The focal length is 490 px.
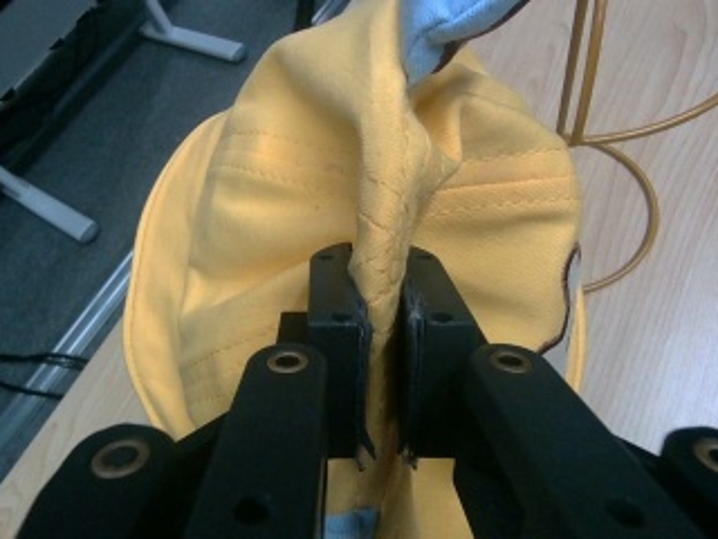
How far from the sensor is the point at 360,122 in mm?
96

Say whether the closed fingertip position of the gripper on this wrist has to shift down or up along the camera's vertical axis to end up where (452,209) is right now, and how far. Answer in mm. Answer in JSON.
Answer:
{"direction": "up", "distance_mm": 24}

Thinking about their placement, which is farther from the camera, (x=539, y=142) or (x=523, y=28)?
(x=523, y=28)

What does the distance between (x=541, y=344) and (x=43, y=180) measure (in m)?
1.75

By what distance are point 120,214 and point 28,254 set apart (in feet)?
1.01

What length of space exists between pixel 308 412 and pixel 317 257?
48 millimetres

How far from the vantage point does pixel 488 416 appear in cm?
6.7

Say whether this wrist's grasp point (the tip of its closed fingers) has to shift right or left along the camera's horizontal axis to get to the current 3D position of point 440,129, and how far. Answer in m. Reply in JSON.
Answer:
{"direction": "right", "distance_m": 0.019}

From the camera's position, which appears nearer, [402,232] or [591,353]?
[402,232]

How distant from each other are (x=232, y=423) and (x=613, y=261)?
15.20 inches

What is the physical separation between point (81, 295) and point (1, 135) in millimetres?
844

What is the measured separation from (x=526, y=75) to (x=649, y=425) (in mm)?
332

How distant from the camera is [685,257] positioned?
1.230ft

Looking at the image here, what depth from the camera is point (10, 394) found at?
115.4 cm

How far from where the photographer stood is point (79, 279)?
1273 millimetres

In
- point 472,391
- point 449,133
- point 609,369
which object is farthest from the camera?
point 609,369

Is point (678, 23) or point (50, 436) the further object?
point (678, 23)

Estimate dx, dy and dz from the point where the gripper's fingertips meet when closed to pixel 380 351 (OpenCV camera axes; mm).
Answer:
(2, 7, -25)

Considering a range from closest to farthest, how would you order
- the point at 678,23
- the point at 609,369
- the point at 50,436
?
the point at 609,369
the point at 50,436
the point at 678,23

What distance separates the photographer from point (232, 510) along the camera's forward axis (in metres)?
0.05

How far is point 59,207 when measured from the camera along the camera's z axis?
4.460 feet

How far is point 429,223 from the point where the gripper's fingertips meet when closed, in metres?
0.04

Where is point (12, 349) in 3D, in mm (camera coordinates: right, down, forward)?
(-913, 210, 1215)

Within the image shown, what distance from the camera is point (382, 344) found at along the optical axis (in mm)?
89

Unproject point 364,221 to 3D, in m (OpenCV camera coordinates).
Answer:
(0.001, -0.009, 0.090)

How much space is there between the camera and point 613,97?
17.90 inches

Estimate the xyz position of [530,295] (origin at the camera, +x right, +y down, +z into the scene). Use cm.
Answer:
(4.5, 0.7, 13.0)
